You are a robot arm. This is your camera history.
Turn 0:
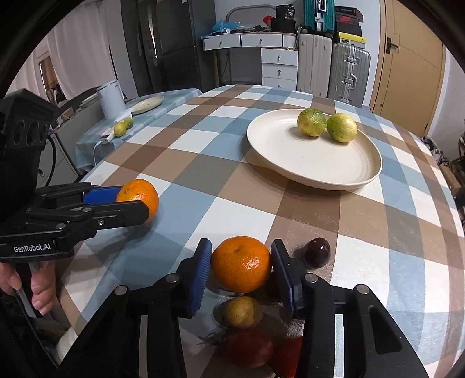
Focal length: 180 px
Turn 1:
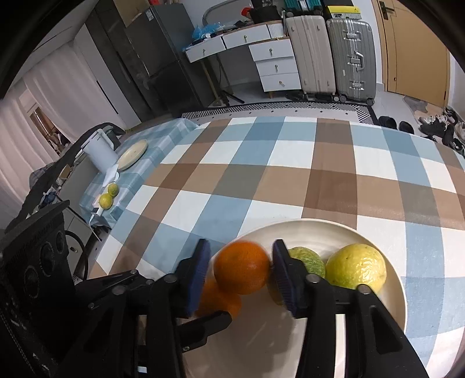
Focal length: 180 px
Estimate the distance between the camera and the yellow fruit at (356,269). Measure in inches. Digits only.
3.9
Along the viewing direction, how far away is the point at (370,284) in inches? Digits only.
3.6
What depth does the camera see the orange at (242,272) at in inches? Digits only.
3.9
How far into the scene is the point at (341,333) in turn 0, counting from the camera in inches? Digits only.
3.7
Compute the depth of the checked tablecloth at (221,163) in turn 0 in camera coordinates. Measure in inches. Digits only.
9.1
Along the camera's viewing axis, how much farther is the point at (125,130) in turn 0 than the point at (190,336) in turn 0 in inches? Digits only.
17.3
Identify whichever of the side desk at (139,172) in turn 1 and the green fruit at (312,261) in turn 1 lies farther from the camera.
side desk
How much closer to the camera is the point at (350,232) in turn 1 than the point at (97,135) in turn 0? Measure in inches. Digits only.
19.5
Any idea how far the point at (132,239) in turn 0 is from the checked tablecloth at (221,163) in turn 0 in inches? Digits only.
5.7
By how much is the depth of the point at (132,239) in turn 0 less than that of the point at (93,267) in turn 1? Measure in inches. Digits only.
3.5
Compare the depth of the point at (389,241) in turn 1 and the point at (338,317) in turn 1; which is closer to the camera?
point at (338,317) in turn 1
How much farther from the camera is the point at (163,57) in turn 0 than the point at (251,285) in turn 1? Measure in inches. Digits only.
55.4
